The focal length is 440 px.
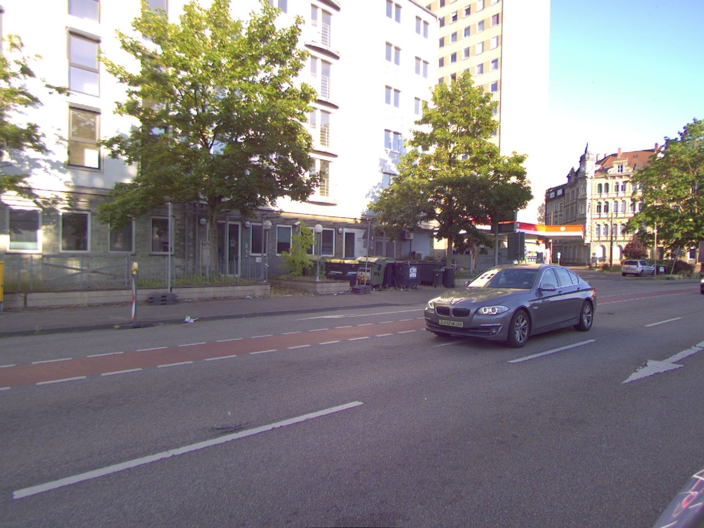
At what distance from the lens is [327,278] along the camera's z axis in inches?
730

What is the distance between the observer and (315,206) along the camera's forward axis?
24.8 m

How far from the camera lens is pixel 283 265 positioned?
19752 mm

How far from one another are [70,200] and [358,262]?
1143 cm

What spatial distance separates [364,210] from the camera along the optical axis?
27.3m

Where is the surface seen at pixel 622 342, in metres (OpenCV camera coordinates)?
(4.98, 1.39, 7.98)

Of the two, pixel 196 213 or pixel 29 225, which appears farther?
pixel 196 213

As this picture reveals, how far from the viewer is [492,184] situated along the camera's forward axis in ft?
68.4

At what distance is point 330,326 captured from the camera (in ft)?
32.7

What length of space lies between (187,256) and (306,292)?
6.36m

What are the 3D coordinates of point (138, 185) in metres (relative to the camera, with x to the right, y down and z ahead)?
(-7.46, -2.63, 15.36)

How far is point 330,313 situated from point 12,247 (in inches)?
477

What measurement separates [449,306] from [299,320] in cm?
447

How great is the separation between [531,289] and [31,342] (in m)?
9.38

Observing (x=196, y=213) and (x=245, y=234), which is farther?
(x=245, y=234)

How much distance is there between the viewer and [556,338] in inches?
330

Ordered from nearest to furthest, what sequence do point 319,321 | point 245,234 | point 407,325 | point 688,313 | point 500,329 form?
1. point 500,329
2. point 407,325
3. point 319,321
4. point 688,313
5. point 245,234

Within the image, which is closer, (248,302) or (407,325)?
(407,325)

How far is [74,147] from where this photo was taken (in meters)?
19.5

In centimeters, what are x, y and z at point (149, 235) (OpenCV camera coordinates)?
(-1057, -145, 2290)

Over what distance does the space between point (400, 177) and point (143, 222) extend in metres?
13.9

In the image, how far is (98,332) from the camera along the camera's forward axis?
937 cm

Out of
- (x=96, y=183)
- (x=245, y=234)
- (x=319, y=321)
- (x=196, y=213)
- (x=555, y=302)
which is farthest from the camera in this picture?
(x=245, y=234)
